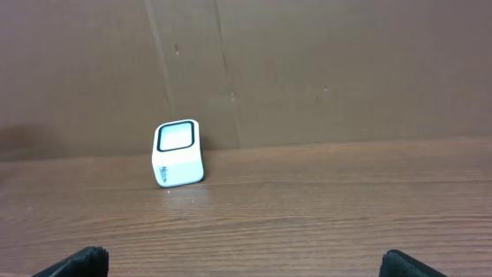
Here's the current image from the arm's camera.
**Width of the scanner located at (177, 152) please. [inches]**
Approximately 3.5 in

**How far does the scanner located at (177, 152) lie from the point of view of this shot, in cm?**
Approximately 51.5 cm

